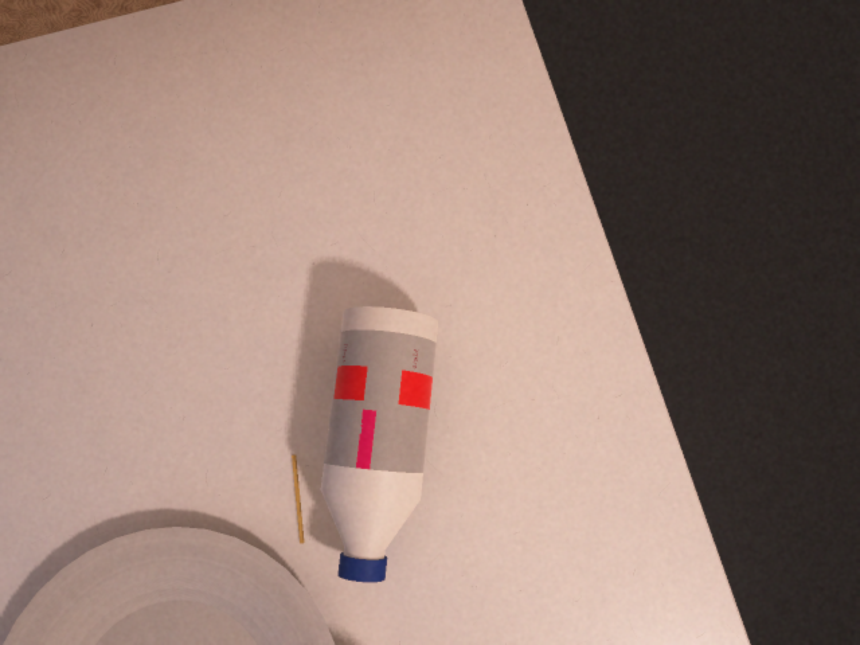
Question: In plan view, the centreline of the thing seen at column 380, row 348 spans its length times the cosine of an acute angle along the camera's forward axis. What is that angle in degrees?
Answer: 5 deg

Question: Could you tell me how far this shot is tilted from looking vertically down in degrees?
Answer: 11 deg

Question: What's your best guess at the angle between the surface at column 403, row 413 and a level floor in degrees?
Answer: 32 deg

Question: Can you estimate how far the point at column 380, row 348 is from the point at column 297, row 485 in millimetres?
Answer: 122mm

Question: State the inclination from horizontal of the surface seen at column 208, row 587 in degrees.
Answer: 19 deg

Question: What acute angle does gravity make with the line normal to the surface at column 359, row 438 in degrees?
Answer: 15 deg

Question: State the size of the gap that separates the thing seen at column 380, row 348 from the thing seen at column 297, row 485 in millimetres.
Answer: 29mm

